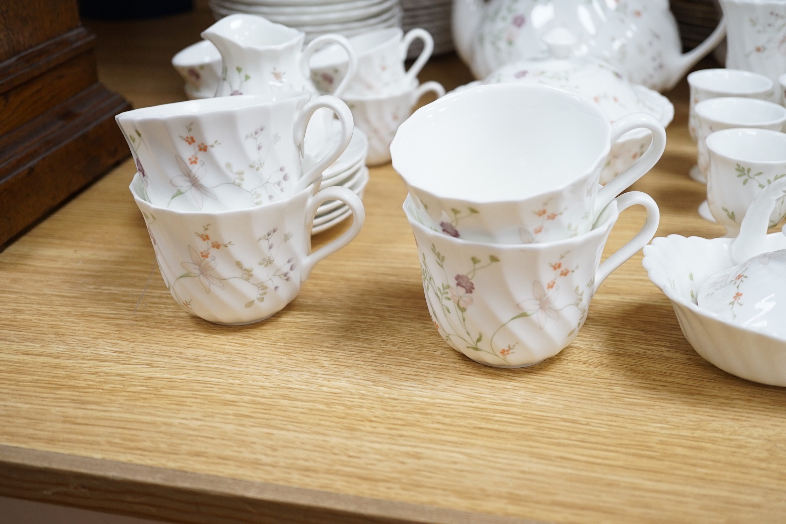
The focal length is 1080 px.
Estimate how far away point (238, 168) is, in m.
0.428
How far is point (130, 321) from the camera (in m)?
0.471
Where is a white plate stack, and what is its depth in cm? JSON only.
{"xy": [338, 173], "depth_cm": 51.2}
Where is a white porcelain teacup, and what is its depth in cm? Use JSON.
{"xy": [516, 161], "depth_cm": 45.9}
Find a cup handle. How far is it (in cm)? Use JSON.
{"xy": [636, 165], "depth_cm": 41.6}
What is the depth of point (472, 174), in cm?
45.9
